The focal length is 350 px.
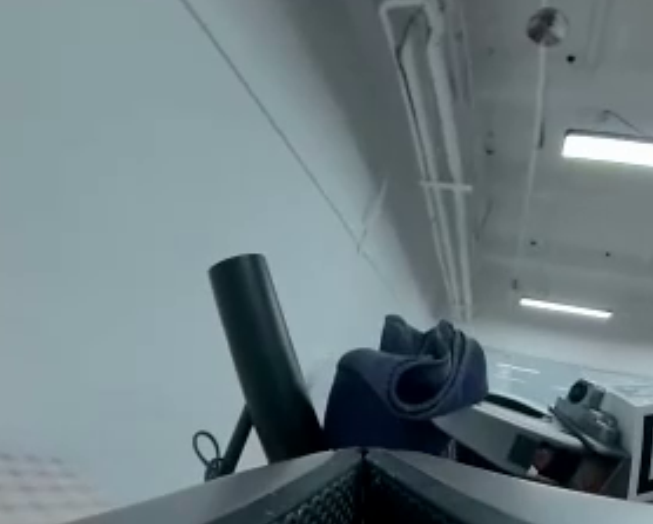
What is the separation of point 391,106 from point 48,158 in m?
2.48

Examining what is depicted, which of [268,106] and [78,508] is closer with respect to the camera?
[78,508]

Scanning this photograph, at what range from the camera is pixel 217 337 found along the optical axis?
1.40 metres

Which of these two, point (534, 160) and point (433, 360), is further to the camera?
point (534, 160)

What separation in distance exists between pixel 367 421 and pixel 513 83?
2975 mm

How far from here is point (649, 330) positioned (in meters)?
4.15

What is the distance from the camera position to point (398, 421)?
0.21 m

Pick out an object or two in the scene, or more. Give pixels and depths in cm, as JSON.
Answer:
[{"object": "cloth", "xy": [412, 374], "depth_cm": 20.8}]

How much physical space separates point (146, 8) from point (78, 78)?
0.32 metres

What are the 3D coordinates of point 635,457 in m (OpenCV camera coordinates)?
(0.182, 0.116, 0.149)

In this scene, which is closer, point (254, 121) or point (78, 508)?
point (78, 508)

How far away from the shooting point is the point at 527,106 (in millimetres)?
2591

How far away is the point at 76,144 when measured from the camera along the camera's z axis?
823mm

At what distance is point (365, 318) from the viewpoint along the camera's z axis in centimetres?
278.5

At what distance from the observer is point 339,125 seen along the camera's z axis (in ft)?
6.66

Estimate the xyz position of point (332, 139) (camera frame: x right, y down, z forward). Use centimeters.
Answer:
(2.8, -70.6, 199.5)

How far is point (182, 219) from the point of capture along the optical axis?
3.874 feet

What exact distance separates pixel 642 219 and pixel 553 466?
443.1cm
